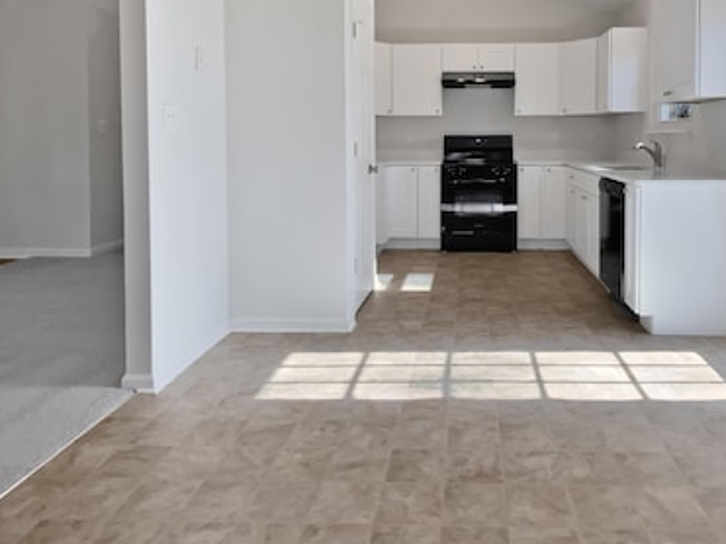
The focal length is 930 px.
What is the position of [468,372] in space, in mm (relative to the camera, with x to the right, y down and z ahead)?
(460, 438, 4032)

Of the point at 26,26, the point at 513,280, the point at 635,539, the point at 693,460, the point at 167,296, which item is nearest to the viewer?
the point at 635,539

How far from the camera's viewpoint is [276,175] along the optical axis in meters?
4.96

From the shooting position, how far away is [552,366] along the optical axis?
411cm

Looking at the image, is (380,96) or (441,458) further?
(380,96)

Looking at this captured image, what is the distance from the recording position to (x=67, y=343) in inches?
189

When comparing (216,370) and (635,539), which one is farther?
(216,370)

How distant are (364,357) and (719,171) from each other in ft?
7.46

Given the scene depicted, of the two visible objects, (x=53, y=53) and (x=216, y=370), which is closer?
(x=216, y=370)

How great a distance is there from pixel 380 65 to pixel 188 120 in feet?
15.2

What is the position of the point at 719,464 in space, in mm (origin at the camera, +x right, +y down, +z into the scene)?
(1103, 599, 2803)

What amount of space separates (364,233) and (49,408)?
2659mm

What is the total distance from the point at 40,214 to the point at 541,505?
6504 mm

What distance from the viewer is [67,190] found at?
26.5 ft

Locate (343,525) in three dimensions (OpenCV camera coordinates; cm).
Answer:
(-5, 66, 246)

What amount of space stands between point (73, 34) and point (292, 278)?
4054 millimetres

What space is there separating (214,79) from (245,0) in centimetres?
49

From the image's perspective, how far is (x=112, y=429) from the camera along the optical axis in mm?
3372

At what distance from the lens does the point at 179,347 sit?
418 cm

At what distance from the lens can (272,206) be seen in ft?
16.4

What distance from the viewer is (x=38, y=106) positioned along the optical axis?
26.3ft

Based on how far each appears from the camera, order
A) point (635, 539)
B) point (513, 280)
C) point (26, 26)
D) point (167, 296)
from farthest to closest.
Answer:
point (26, 26)
point (513, 280)
point (167, 296)
point (635, 539)

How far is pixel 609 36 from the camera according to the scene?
737cm
